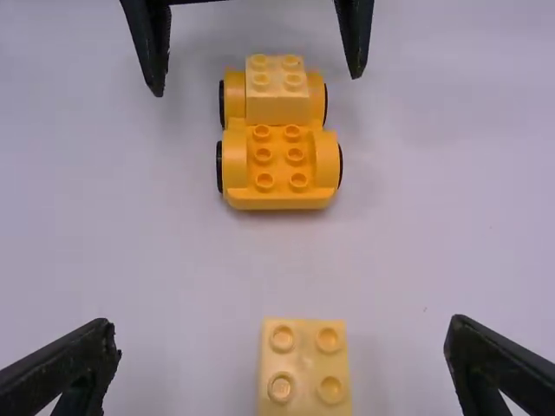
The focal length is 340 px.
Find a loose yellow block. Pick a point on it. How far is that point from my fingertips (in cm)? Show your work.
Where the fingertips would meet: pixel (281, 336), depth ≈ 9.5 cm
Loose yellow block: pixel (303, 369), depth ≈ 11.8 cm
Forward = object depth − fingertip depth = 11.8 − 9.5 = 2.3 cm
Right of the fingertips ≈ 0.8 cm
Down from the fingertips ≈ 2.0 cm
Total distance = √(forward² + right² + down²) = √(2.3² + 0.8² + 2.0²) = 3.2 cm
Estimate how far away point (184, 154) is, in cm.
19.4
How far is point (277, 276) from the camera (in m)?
0.16
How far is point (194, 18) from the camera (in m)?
0.27
